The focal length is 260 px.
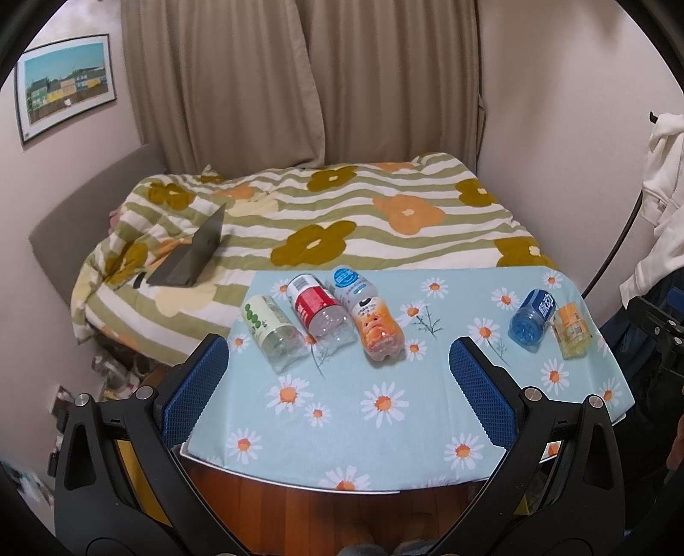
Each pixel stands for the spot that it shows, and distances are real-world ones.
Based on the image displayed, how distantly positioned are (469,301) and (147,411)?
1.582 ft

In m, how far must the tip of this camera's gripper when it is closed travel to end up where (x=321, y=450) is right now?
0.25

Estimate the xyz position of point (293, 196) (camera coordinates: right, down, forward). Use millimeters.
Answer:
(-228, -314, 1223)

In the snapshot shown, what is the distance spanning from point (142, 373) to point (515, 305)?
1.37m

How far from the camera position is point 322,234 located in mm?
941

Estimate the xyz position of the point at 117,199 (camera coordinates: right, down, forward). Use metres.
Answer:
(-1.256, -0.352, 1.056)

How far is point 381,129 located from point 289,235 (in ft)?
3.09

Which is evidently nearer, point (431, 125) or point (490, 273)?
point (490, 273)

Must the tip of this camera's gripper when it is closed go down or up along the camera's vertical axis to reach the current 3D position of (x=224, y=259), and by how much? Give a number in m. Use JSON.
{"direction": "up", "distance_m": 0.043}

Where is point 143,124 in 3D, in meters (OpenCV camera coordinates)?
(-1.325, -0.924, 1.219)

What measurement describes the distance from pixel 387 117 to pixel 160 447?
1.66 m

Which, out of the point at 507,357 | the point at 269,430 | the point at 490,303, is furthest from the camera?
the point at 490,303

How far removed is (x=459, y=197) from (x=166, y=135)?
1.78 m

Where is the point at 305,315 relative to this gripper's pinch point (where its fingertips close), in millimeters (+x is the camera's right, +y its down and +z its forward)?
(-52, 46, 258)

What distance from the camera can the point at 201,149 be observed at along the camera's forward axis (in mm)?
1480

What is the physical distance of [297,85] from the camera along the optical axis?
1.15m

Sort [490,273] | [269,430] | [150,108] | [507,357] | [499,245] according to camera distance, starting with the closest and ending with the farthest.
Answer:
[269,430], [507,357], [490,273], [499,245], [150,108]

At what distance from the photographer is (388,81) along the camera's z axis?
1240 mm

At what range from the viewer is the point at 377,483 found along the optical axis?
0.23 meters

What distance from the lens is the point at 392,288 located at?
48.2cm

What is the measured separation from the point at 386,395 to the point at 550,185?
105.3 cm

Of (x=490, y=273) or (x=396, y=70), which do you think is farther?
(x=396, y=70)

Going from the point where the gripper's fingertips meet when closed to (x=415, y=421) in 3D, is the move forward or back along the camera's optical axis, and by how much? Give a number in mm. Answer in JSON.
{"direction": "forward", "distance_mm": 160}

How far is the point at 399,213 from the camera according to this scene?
1.02m

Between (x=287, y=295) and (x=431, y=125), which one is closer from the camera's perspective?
(x=287, y=295)

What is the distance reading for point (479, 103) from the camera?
3.854 ft

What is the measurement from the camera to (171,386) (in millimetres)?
68
